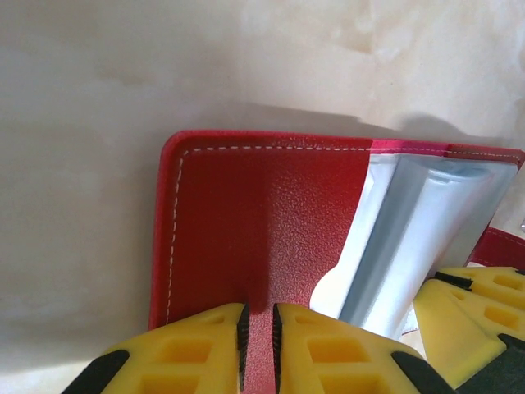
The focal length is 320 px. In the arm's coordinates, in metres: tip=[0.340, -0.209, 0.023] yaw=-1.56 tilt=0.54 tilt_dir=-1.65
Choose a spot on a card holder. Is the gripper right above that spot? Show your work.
Card holder: at (255, 222)
Spot straight below the gripper: (254, 310)
Gap right in the image ≈ 0.000 m
Gap up in the image ≈ 0.030 m
Image right, in the arm's axes = (cos(yaw), sin(yaw)) = (cos(-1.56), sin(-1.56)) = (0.011, -1.000)
Image up, in the arm's axes = (-sin(yaw), cos(yaw)) = (1.000, 0.011)
Move = gap right × image right + gap up × image up = 0.000 × (0.011, -1.000) + 0.030 × (1.000, 0.011) = (0.030, 0.000) m
Goal = tip + move = (0.340, -0.209) + (0.030, 0.000) = (0.370, -0.209) m
Distance to move = √(0.030² + 0.000²) = 0.030 m
Lined up (within 0.02 m)? 0.030 ≥ 0.02, so no
